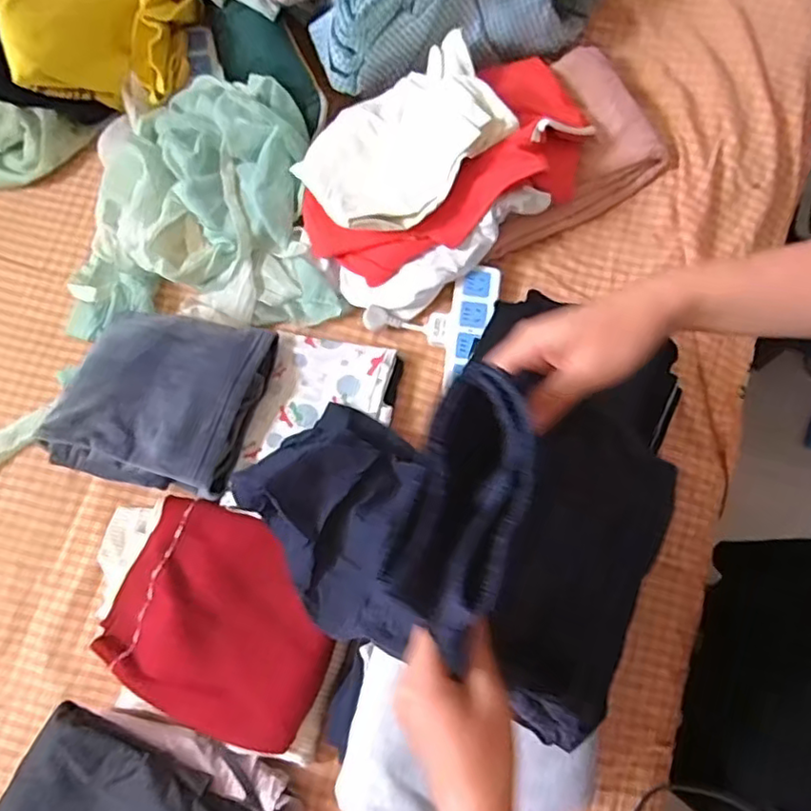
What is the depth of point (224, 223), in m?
0.787
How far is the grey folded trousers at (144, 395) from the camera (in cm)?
75.8
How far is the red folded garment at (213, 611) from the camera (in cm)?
70.8
